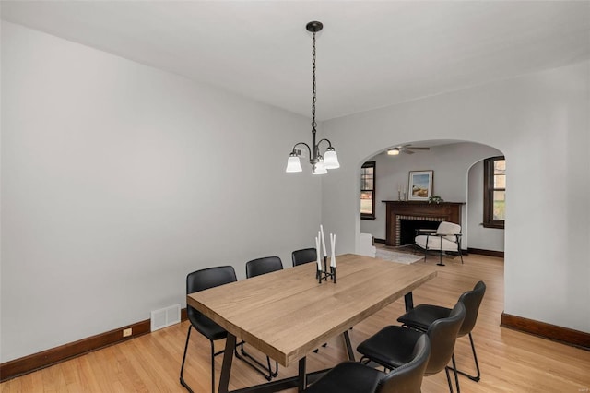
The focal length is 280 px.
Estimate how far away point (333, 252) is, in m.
2.23
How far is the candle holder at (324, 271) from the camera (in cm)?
225.6
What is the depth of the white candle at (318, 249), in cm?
219.0
